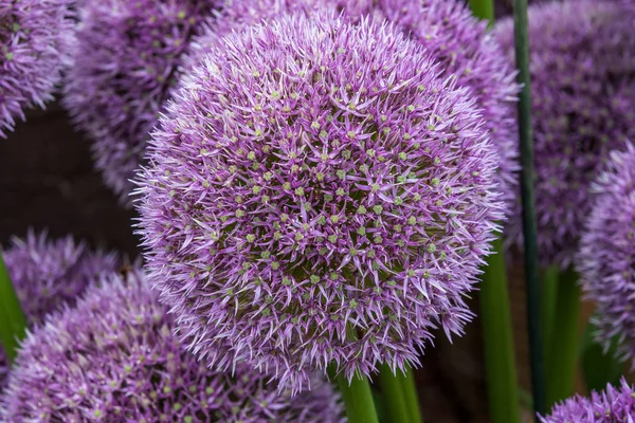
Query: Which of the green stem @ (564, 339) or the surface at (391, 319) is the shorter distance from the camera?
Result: The surface at (391, 319)
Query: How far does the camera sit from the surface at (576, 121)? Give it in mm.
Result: 575 mm
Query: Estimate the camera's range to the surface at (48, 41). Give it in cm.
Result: 48.7 cm
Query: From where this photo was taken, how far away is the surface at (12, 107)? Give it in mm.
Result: 473 mm
